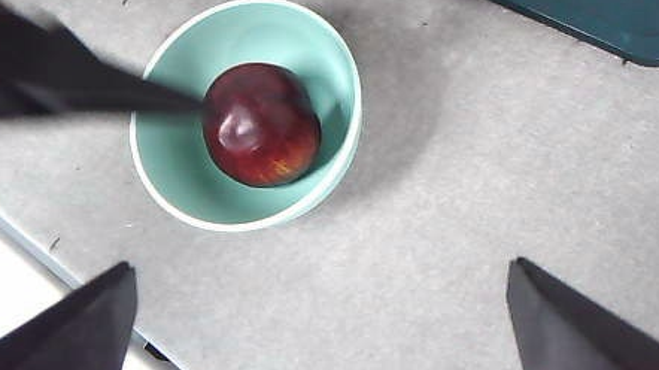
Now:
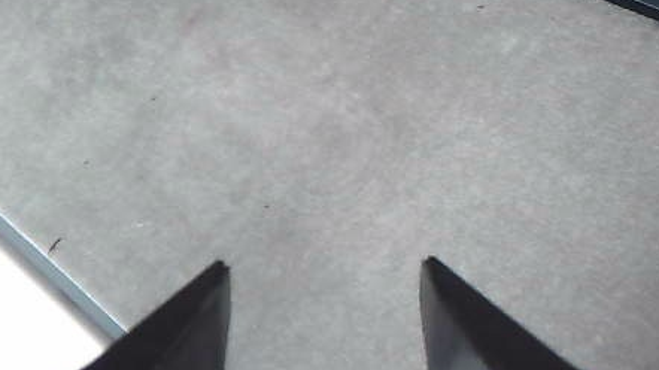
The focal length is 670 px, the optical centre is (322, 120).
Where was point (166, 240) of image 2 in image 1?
[153, 238]
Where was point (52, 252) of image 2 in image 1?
[53, 250]
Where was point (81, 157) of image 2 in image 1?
[73, 163]
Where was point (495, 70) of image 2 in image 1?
[437, 83]
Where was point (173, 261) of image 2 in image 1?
[161, 256]
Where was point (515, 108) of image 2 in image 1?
[453, 116]
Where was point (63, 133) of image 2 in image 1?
[55, 141]
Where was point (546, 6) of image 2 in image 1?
[481, 24]
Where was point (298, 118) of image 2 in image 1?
hidden
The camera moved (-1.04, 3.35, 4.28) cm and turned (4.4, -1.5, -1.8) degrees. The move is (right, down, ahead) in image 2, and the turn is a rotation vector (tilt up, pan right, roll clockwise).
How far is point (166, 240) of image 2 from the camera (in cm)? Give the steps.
Same point in image 1: (153, 238)
Lens distortion: small
With the camera's turn undone = (153, 238) rotated by (-4.4, 1.5, 1.8) degrees = (164, 286)
Parallax in y = 286 − 240 = 46 px
Pixels from centre = 286 − 120 = 166 px
Depth = (focal length × move down − pixels from centre × move ahead) ÷ parallax = (670 × 3.35 − 166 × 4.28) ÷ 46 = (2244.5 − 710.48) ÷ 46 = 1534.02 ÷ 46 = 33.3 cm
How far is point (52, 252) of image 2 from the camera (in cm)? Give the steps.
Same point in image 1: (53, 250)
Lens distortion: small
With the camera's turn undone = (53, 250) rotated by (-4.4, 1.5, 1.8) degrees = (64, 294)
Parallax in y = 294 − 252 = 42 px
Pixels from centre = 294 − 120 = 174 px
Depth = (focal length × move down − pixels from centre × move ahead) ÷ parallax = (670 × 3.35 − 174 × 4.28) ÷ 42 = (2244.5 − 744.72) ÷ 42 = 1499.78 ÷ 42 = 35.7 cm
